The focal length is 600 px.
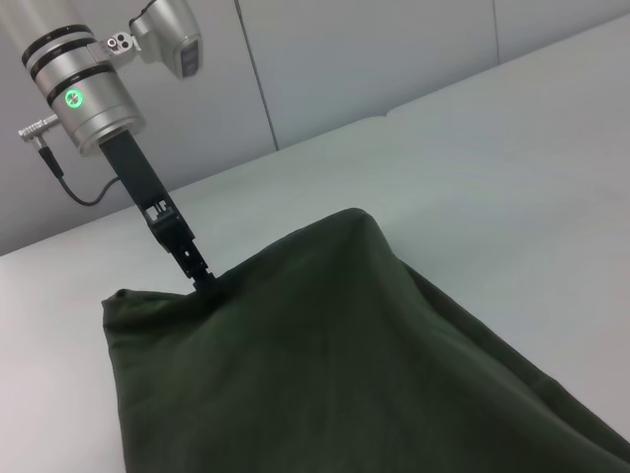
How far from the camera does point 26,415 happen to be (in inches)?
18.41

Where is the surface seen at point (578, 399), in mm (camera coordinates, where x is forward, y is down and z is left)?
(346, 94, -151)

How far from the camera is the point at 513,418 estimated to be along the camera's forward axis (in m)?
0.336

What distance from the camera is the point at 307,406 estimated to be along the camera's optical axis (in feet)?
1.280

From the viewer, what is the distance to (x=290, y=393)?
0.404 m

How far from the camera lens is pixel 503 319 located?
42.3cm

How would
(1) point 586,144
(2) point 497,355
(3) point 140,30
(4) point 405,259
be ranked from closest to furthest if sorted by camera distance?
(2) point 497,355, (3) point 140,30, (4) point 405,259, (1) point 586,144

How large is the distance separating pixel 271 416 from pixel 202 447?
0.047 meters

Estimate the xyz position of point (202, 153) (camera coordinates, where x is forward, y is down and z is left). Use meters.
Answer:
(0.848, -0.117, 0.159)

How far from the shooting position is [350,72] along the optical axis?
88.6 cm

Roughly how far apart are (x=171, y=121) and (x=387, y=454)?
60.1cm

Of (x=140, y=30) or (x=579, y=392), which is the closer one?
(x=579, y=392)

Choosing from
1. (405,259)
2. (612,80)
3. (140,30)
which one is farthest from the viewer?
(612,80)

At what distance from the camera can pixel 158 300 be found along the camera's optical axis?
545 millimetres

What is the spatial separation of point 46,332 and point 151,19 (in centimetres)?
30.9

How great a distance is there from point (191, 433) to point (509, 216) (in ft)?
1.098

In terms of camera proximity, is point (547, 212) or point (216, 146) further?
point (216, 146)

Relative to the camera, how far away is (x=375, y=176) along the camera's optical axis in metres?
0.703

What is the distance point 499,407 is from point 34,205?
2.195 feet

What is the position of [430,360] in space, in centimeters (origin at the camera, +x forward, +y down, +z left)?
(39.1, 8.1, -7.6)

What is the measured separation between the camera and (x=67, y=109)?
416 mm

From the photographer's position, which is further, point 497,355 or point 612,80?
point 612,80

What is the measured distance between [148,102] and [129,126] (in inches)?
15.33
